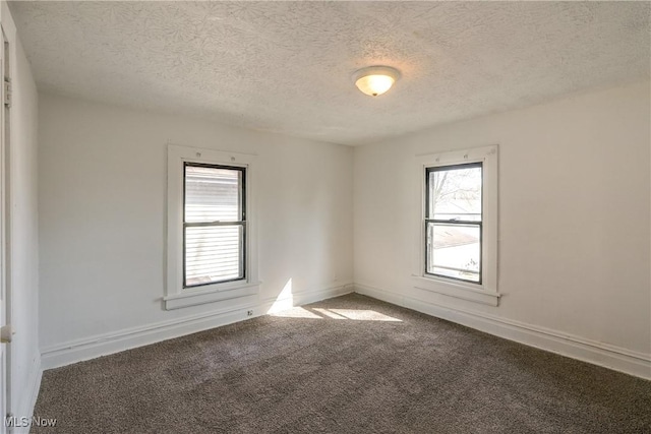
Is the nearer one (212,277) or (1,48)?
(1,48)

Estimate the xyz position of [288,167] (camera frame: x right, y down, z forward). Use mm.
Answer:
(-488, -655, 4273)

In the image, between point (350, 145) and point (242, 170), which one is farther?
point (350, 145)

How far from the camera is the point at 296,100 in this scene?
2.93 meters

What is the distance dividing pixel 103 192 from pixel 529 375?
3.93m

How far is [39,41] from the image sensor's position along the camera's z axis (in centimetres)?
190

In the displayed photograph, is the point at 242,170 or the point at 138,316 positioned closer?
the point at 138,316

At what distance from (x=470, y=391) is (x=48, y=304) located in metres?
3.43

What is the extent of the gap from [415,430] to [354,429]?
14.5 inches

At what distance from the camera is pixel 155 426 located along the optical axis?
79.0 inches

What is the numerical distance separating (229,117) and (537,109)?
303 centimetres

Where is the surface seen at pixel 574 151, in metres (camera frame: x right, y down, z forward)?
(2.17, -0.57, 2.84)

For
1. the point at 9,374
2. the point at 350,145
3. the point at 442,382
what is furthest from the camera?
the point at 350,145

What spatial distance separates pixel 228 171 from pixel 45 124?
1633mm

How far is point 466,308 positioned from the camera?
3664 millimetres

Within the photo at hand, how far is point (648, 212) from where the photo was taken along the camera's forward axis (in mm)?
2484

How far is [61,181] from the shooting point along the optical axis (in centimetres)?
275

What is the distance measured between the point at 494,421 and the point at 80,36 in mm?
3389

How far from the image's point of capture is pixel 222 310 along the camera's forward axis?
12.1ft

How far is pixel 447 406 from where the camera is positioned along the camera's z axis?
7.22 ft

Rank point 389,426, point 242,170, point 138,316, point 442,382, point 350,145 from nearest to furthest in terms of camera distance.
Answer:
point 389,426, point 442,382, point 138,316, point 242,170, point 350,145

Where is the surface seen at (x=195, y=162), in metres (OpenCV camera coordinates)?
(-1.39, -0.59, 3.50)

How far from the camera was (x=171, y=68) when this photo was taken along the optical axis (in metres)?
2.27
